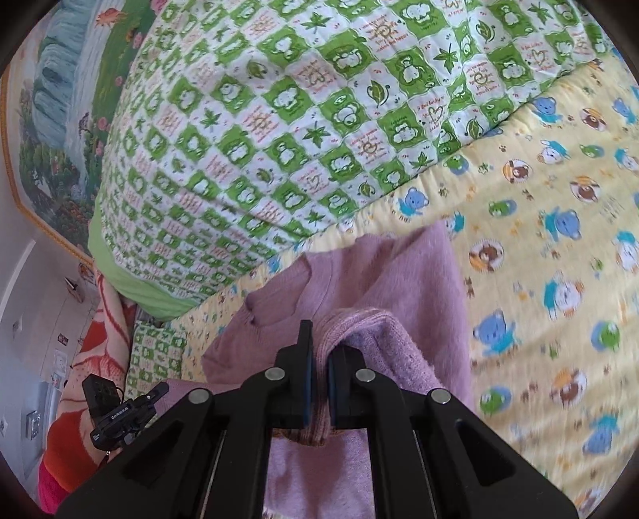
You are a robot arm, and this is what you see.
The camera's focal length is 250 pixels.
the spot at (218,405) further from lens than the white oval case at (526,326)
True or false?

There isn't a white oval case in this view.

From this vantage point, how far off is the hem at (360,323) in meters?

~0.11m

